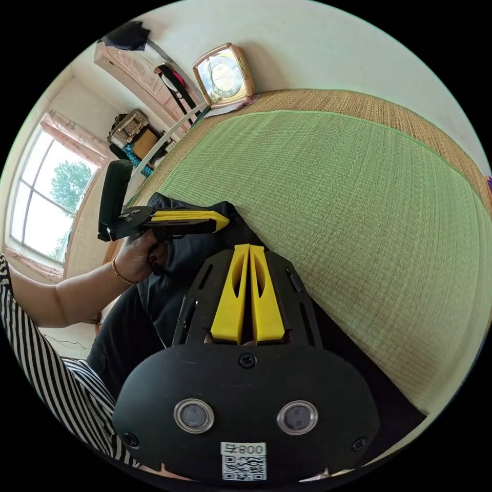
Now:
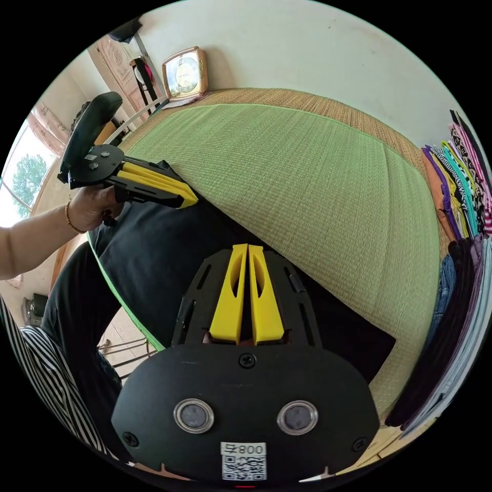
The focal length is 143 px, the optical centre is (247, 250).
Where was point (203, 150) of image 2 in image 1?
[283, 188]
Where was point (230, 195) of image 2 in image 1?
[340, 288]
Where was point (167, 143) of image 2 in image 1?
[223, 165]
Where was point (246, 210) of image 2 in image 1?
[360, 316]
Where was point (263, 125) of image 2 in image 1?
[357, 150]
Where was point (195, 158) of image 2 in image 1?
[273, 200]
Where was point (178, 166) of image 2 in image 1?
[248, 210]
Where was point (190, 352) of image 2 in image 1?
on the gripper
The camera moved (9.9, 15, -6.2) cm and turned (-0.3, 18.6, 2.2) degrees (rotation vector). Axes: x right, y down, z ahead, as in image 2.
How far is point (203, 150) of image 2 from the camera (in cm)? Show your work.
In image 1: (283, 188)
Lens distortion: too large to triangulate
Depth ≈ 32.4 cm
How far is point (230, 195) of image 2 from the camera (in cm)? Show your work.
In image 1: (340, 288)
Lens distortion: too large to triangulate
Depth ≈ 25.9 cm
